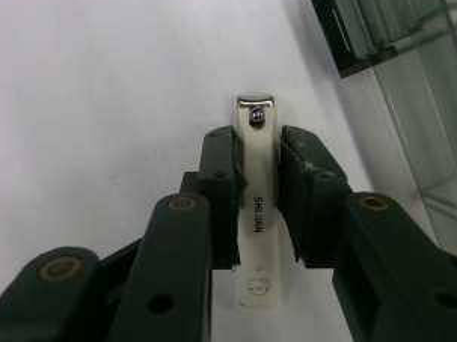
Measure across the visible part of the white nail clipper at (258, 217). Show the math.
True span ≈ 6.1 cm
Edge pixels: (258, 97), (258, 309)
Span in the image = 309 - 97 = 212 px
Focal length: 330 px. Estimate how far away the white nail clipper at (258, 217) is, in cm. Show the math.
Distance from the camera = focal length · true span / span in the image = 330 · 6.1 / 212 = 9.5 cm
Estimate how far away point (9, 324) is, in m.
0.048
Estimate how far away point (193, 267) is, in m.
0.056
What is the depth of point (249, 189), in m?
0.091
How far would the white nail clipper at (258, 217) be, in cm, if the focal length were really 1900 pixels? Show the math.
Distance from the camera = focal length · true span / span in the image = 1900 · 6.1 / 212 = 54.7 cm
